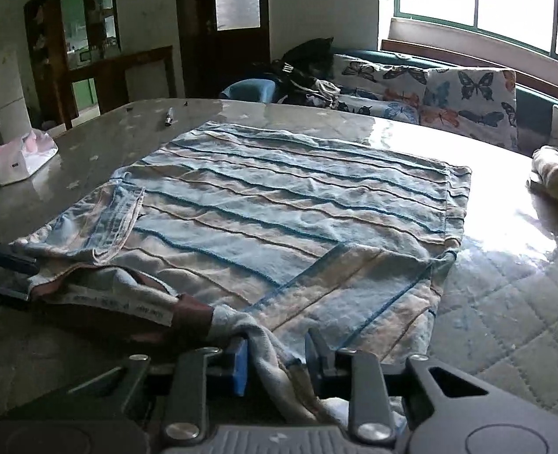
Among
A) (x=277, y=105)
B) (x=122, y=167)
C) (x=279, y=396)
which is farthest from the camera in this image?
(x=277, y=105)

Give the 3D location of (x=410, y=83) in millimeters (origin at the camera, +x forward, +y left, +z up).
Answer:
(1658, -750, 840)

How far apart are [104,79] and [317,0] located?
7.484 ft

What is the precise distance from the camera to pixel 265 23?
2082 mm

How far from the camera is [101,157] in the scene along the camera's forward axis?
479mm

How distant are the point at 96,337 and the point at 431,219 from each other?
30.3 centimetres

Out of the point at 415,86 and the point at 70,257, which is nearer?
the point at 70,257

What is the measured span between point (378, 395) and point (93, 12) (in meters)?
4.224

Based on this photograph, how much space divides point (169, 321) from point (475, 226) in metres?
0.298

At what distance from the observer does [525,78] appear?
1.633 metres

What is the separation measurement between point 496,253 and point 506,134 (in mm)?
1718

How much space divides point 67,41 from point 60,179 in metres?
5.036

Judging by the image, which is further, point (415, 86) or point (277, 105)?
point (415, 86)

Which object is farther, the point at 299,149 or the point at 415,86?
the point at 415,86

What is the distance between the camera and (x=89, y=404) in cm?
5.7

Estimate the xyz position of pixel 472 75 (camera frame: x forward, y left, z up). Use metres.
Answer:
(1.482, -1.087, 0.885)

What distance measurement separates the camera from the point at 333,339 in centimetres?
18.4

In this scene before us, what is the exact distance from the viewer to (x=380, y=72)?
1.715m

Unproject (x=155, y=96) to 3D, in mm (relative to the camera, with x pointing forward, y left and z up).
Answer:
(2848, 1188, 1291)

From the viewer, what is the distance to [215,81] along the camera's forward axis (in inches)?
105.98

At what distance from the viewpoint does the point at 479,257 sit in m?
0.255

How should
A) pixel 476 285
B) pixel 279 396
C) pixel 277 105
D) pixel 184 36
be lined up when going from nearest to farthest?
pixel 279 396 → pixel 476 285 → pixel 277 105 → pixel 184 36

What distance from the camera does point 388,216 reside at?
30.0cm
